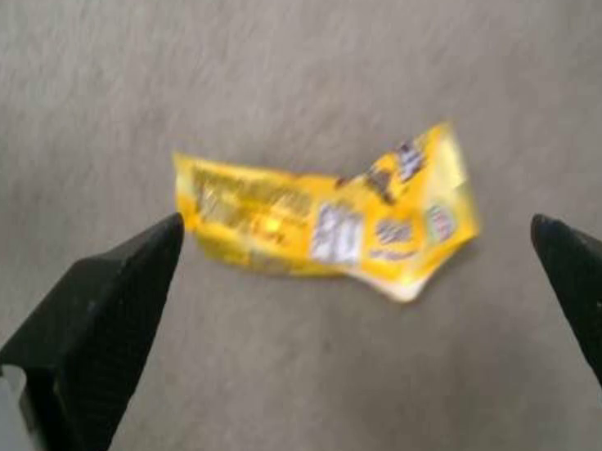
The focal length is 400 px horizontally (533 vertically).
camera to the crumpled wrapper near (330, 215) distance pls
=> 0.215 m
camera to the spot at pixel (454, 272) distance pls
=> 0.226 m
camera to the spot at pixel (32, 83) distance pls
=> 0.263 m
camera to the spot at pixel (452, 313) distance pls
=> 0.220 m
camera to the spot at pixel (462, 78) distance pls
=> 0.247 m
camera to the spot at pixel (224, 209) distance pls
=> 0.216 m
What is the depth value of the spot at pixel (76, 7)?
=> 0.274 m
